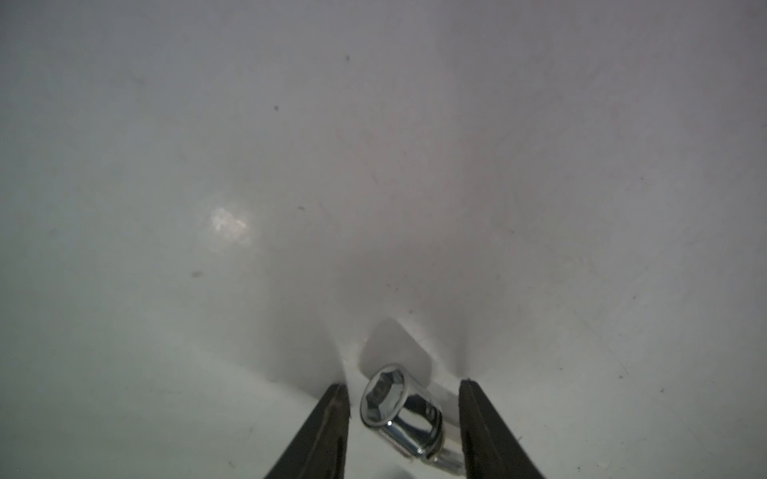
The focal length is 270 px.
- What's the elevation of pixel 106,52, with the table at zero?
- 0.000 meters
